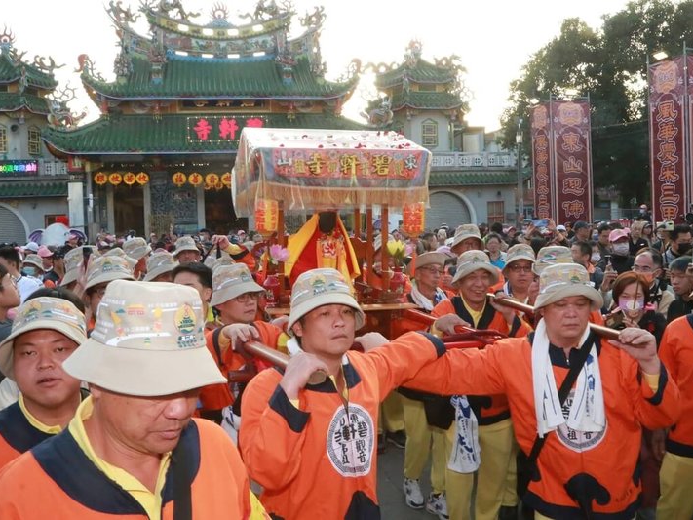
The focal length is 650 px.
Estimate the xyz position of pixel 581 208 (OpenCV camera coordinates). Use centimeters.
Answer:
(744, -164, 2049)

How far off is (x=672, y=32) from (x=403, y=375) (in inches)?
1363

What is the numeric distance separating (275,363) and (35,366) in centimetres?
92

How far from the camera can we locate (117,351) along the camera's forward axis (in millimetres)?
1699

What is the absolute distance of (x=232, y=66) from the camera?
27079mm

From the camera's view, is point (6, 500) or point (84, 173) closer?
point (6, 500)

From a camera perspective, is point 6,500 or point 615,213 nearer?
point 6,500

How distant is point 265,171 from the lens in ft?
20.4

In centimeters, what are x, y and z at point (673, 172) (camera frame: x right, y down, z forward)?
(742, -199, 1469)

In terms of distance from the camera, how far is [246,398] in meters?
2.69

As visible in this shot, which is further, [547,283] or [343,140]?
[343,140]

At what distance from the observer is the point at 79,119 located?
1019 inches

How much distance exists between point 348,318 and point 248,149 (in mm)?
4408

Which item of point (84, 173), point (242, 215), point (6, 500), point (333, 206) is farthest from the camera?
point (84, 173)

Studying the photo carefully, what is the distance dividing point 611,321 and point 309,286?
2.60 meters

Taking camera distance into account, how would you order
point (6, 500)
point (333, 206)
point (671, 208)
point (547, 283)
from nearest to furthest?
1. point (6, 500)
2. point (547, 283)
3. point (333, 206)
4. point (671, 208)

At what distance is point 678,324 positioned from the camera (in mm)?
3984

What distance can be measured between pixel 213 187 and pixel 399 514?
22.5m

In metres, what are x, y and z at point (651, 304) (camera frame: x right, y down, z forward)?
(2.27, 0.33, 4.81)

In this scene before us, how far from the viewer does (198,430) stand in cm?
195

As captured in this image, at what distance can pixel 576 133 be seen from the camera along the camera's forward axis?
782 inches

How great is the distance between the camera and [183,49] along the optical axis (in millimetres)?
26896

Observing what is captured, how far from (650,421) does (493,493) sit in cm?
150
